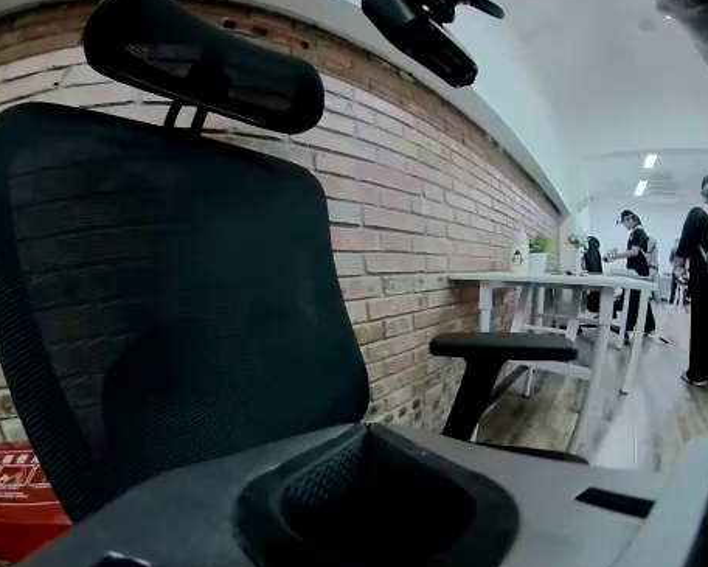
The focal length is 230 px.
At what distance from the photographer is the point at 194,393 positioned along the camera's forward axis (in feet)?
0.872

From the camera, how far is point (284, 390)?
1.133ft

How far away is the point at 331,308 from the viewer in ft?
1.504

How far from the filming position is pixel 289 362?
14.45 inches

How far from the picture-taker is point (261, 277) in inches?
14.99

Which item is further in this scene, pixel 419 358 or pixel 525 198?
pixel 525 198

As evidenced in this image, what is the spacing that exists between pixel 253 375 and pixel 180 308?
14.4cm

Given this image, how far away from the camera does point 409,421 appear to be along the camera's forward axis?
2.463 feet

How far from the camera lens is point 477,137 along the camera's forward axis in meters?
1.114

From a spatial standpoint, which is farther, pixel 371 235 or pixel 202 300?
pixel 371 235

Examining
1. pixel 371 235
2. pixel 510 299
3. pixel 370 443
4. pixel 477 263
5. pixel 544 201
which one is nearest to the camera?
pixel 370 443

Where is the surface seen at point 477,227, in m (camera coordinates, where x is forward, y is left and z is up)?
(1.044, -0.589, 0.281)

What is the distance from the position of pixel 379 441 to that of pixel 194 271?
34.6cm

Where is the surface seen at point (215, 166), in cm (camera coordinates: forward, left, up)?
(36.3, 24.0, 20.6)

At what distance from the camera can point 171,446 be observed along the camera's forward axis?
22.6 centimetres

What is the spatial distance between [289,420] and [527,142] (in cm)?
181.2

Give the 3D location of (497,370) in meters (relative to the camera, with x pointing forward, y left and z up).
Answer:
(0.352, -0.254, -0.149)

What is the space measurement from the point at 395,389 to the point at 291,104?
0.795 m

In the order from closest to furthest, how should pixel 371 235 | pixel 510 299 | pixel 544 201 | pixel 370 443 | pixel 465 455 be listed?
pixel 465 455 → pixel 370 443 → pixel 371 235 → pixel 510 299 → pixel 544 201

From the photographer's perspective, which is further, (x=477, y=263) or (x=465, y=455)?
(x=477, y=263)

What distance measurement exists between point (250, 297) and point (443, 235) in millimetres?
756

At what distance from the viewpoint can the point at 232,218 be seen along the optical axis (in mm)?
361

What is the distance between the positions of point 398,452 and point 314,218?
477 mm
